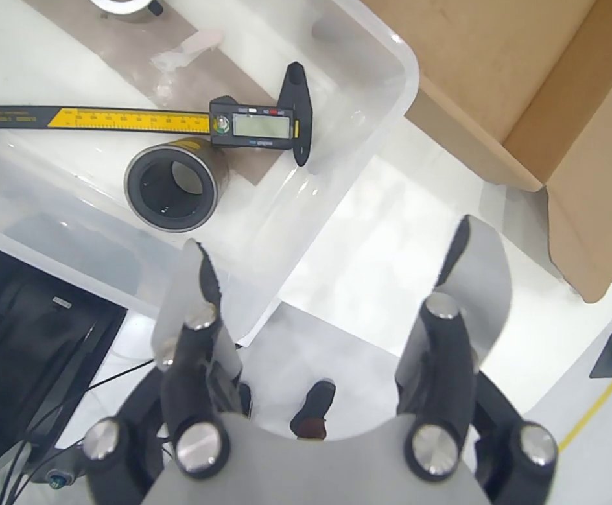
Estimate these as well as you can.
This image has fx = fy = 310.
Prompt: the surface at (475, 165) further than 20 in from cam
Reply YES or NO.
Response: NO

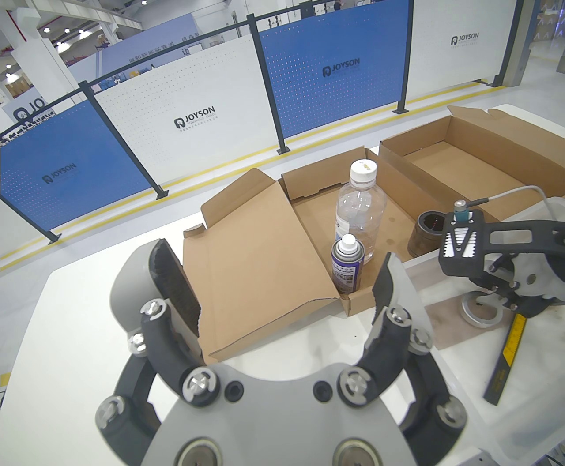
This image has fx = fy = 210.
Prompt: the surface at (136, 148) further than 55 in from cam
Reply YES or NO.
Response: YES

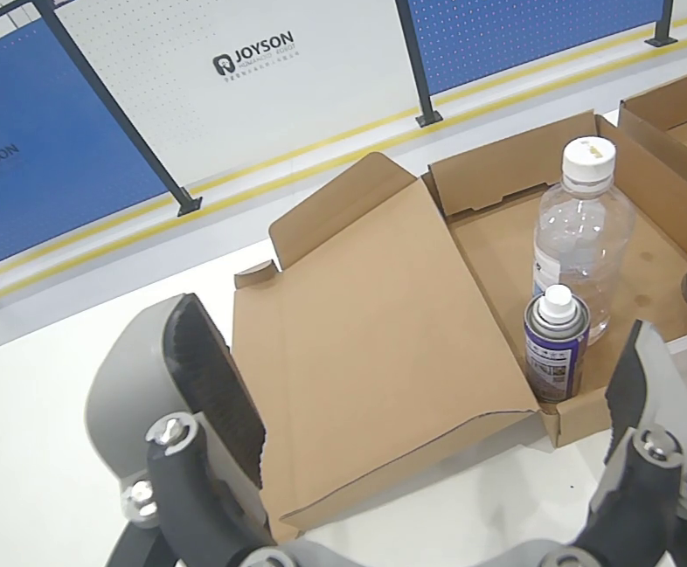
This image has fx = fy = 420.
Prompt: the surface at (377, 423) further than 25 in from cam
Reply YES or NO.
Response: NO

